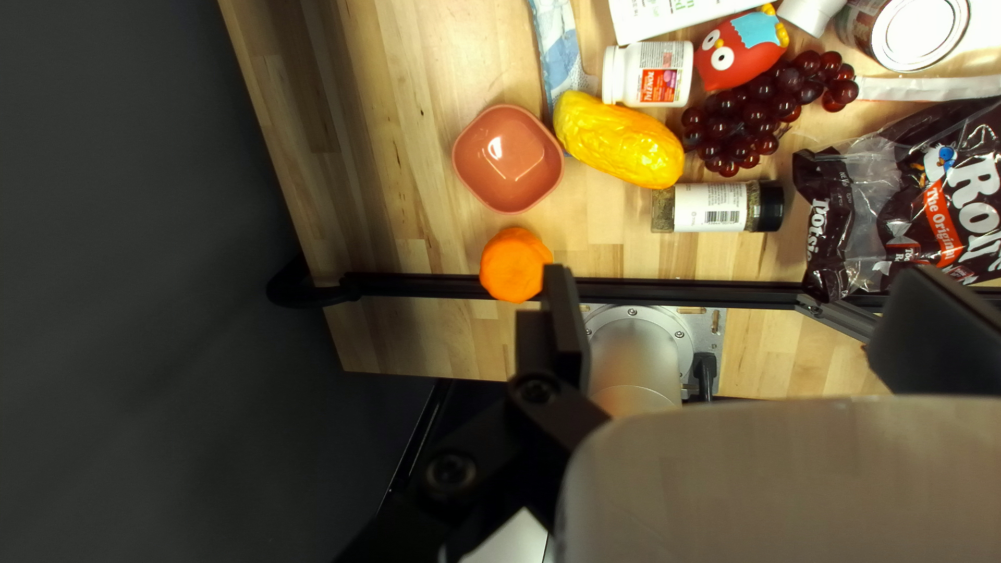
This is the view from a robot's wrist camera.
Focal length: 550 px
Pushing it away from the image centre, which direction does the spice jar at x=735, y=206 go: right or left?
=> Right.
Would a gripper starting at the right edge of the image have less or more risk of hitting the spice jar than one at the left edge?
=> More.
